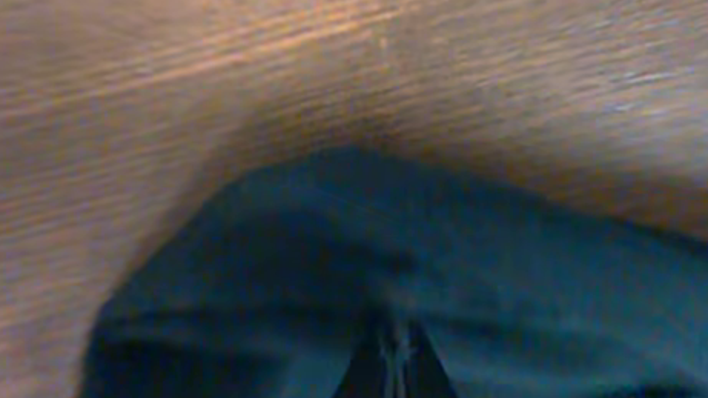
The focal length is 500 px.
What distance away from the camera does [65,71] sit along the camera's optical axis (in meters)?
0.13

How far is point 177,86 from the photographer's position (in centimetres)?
13.1

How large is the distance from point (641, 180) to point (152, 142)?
129 millimetres

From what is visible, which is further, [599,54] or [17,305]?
[17,305]

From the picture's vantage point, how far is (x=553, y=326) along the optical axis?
13.0 centimetres

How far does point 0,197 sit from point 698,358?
0.19 meters

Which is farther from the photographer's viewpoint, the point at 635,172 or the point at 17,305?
the point at 17,305

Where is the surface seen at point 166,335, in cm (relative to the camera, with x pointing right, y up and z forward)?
(-5.1, -3.7, 14.3)

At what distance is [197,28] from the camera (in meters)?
0.13

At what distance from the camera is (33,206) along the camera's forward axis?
0.14 metres

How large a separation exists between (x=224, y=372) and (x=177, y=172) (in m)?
0.06

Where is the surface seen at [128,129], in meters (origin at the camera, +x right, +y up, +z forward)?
(-0.058, 0.018, 0.134)

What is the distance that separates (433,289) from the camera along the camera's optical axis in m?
0.13

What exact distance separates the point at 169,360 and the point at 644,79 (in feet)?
0.49

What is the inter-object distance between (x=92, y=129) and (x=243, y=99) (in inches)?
1.59

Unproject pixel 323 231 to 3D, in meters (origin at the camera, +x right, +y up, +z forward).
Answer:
(-0.008, -0.008, 0.133)

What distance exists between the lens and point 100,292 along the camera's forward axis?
14.4 cm

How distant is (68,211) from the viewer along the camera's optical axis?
140 millimetres

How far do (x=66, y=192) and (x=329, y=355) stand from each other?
82 millimetres

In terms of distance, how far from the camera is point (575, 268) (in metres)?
0.13
